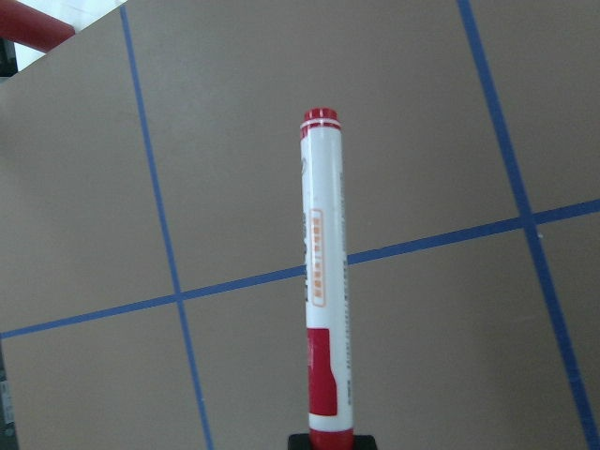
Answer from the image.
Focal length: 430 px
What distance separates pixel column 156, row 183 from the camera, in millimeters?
520 mm.
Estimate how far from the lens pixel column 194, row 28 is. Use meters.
0.494 m.
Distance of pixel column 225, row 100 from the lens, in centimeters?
48.0 cm.
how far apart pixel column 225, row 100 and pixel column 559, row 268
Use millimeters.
362 mm.
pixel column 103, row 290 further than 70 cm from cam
Nope.
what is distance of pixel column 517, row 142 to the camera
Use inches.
14.1 in.
